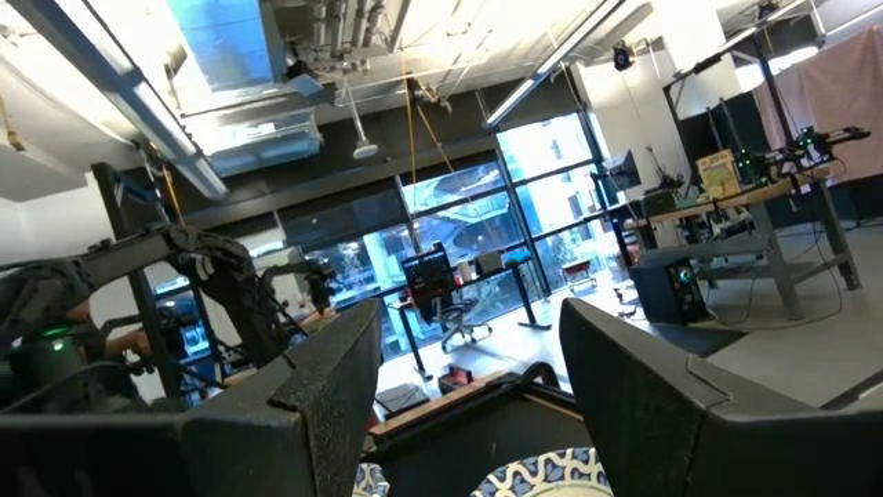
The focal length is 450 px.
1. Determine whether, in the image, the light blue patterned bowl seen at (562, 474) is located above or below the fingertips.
below
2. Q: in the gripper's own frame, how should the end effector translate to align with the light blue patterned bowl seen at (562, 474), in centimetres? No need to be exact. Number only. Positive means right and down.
[11, 32]
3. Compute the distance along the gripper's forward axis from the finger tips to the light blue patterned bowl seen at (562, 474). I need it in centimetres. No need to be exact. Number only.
25
